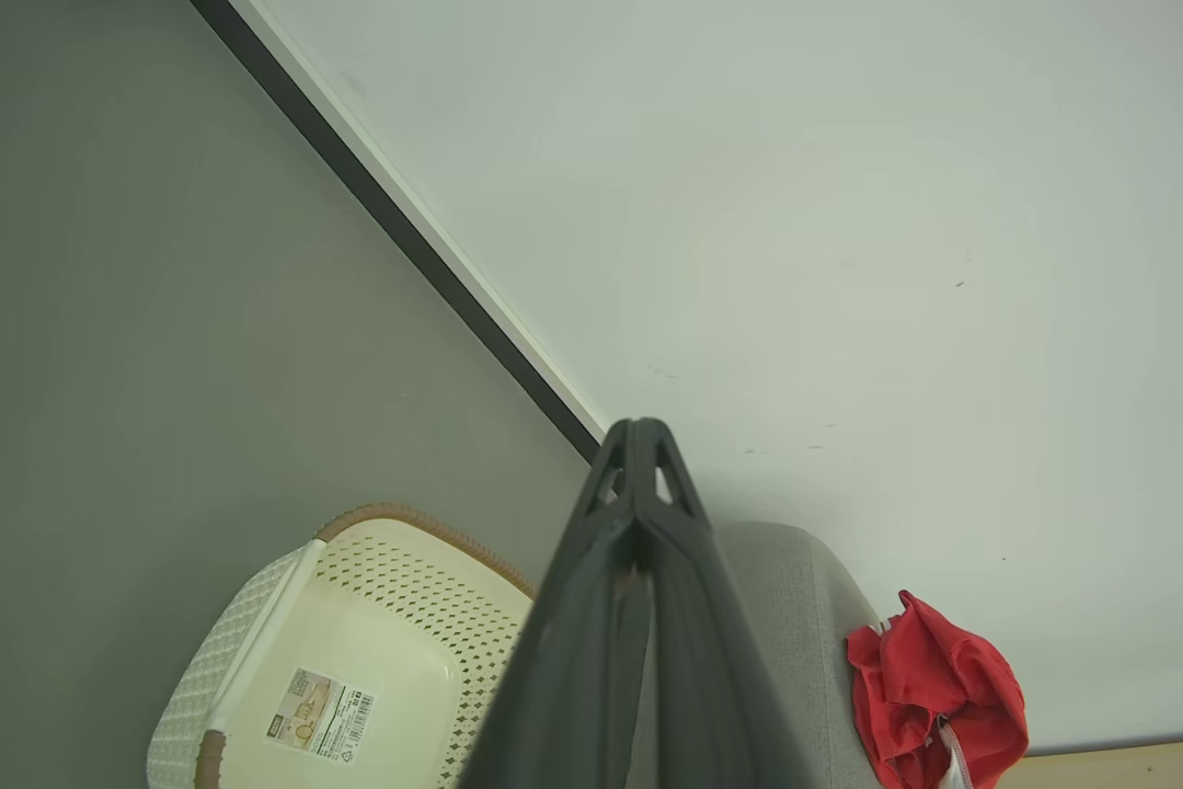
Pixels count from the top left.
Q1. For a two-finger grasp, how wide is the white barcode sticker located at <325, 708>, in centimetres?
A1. 8 centimetres

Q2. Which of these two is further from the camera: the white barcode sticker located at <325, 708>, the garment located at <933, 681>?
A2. the garment

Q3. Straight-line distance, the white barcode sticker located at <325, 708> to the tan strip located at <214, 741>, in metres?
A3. 0.21 metres

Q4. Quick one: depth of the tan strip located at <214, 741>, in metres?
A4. 0.28 metres

